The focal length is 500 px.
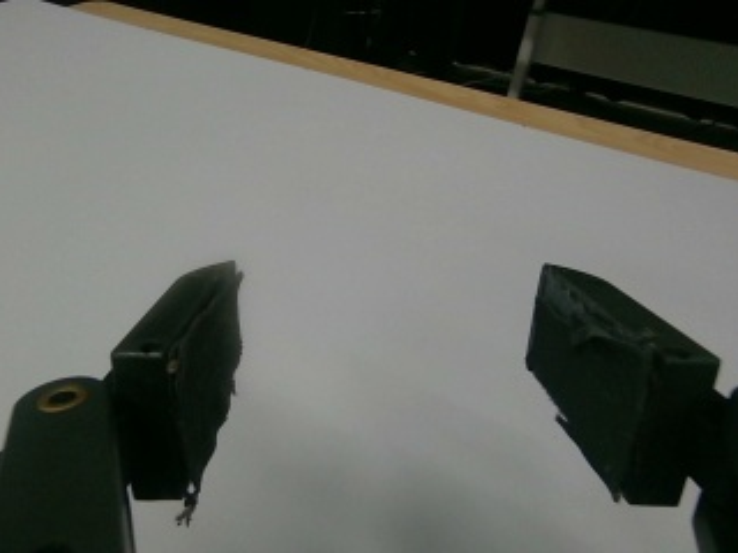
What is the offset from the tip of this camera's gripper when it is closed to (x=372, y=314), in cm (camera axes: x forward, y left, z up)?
(12.8, 0.0, -1.2)

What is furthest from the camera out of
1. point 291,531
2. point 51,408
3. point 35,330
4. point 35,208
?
point 35,208

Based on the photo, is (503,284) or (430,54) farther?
(430,54)

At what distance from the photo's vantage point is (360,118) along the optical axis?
0.393m

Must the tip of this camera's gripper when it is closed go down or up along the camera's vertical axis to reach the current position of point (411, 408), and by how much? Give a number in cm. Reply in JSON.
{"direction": "down", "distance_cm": 4.7}

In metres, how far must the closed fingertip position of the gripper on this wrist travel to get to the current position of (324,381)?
0.106

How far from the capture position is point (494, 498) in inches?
7.11

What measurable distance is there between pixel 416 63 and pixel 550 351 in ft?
7.101

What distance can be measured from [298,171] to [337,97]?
12.2 cm

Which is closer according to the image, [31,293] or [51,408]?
[51,408]

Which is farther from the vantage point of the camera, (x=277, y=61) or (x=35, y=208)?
(x=277, y=61)

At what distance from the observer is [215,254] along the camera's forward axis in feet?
0.862

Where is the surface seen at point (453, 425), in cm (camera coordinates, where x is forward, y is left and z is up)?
(20.1, -3.3, -5.9)

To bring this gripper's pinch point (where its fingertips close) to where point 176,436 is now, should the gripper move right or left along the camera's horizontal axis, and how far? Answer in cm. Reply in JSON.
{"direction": "left", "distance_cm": 2.8}

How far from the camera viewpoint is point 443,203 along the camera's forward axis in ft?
1.035

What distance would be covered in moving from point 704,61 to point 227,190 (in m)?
1.580

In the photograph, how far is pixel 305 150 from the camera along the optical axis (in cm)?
35.0

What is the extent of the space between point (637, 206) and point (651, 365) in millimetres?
300

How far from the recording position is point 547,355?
9.5cm

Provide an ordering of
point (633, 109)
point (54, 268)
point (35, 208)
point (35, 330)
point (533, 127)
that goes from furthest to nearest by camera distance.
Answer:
point (633, 109) → point (533, 127) → point (35, 208) → point (54, 268) → point (35, 330)

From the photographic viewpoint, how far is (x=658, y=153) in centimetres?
41.9

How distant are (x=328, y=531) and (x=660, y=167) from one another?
0.346 meters

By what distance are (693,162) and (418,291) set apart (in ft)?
0.966

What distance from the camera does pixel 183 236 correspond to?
0.271 metres

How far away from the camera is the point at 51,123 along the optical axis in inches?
13.92

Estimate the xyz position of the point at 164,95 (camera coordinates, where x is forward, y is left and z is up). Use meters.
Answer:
(0.401, 0.168, 0.149)

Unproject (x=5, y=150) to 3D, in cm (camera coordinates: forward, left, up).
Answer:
(32.1, 24.6, 8.5)
